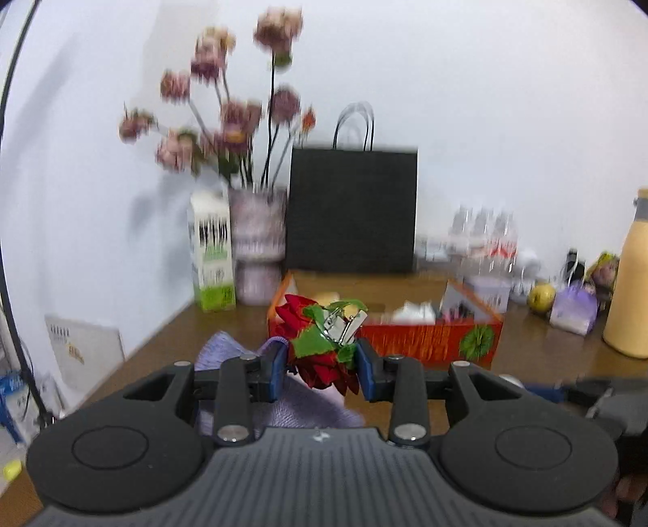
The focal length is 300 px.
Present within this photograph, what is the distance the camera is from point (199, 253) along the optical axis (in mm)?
545

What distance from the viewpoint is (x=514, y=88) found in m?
0.60

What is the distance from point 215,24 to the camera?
58.0 centimetres

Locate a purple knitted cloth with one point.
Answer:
[308,405]

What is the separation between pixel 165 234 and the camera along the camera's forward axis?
71.6 centimetres

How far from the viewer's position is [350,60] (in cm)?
60.7

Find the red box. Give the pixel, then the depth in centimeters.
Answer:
[425,345], 37.8 centimeters

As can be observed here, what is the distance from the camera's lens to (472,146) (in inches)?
25.44

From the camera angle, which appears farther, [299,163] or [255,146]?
[255,146]

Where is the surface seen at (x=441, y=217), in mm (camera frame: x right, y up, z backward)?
(290, 128, -692)

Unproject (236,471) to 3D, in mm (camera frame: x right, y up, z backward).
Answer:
(-16, -38, -47)

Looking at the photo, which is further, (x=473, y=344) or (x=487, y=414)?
(x=473, y=344)

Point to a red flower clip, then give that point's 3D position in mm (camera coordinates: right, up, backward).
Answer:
(320,337), at (-1, -30, -134)

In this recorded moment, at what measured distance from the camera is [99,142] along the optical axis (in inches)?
25.73

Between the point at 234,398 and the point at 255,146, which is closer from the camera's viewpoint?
the point at 234,398

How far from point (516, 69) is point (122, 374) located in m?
1.12

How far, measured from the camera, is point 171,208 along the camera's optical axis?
70.0cm

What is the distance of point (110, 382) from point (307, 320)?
342 millimetres

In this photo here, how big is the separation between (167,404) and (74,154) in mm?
1030

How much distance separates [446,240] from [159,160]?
0.59m
